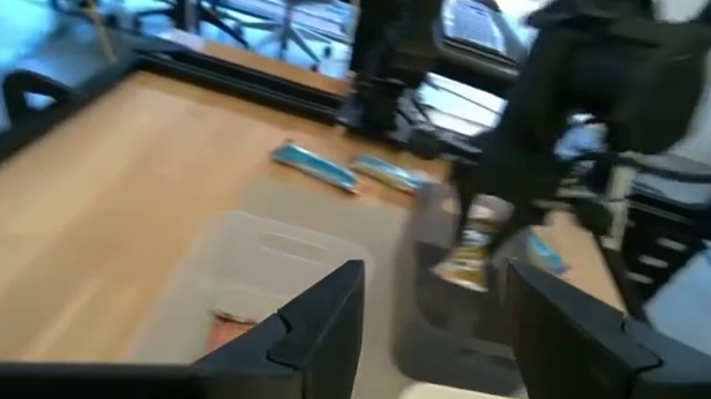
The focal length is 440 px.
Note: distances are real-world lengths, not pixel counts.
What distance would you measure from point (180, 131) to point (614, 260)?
619 mm

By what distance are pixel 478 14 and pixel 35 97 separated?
101.3 cm

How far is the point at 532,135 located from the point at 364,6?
2.247 feet

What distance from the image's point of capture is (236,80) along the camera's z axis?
2.260 ft

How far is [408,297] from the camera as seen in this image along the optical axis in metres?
0.375

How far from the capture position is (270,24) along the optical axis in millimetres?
2867

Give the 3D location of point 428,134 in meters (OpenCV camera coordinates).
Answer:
(0.065, -0.058, 0.383)

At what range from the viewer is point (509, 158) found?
30.7 cm

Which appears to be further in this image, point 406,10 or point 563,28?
point 406,10

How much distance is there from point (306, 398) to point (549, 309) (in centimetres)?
4.5

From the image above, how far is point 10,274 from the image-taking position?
368mm

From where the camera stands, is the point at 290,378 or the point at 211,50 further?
the point at 211,50

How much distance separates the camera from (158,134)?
560mm

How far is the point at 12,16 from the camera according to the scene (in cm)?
246.7

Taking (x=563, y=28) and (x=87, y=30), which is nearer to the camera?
(x=563, y=28)

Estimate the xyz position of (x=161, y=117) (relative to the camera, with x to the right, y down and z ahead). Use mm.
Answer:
(-254, -107, 587)

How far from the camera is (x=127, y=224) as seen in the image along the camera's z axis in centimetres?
43.8

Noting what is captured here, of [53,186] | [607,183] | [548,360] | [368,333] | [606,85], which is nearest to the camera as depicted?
[548,360]

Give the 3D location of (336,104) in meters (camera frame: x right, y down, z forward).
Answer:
(-0.029, -0.153, 0.707)

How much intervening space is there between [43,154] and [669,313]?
7.121 feet

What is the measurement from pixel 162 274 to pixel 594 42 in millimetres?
396

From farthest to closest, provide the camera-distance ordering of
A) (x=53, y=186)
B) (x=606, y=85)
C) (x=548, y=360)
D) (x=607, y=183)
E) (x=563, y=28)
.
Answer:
(x=607, y=183)
(x=53, y=186)
(x=563, y=28)
(x=606, y=85)
(x=548, y=360)

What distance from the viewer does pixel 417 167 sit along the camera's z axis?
655 mm
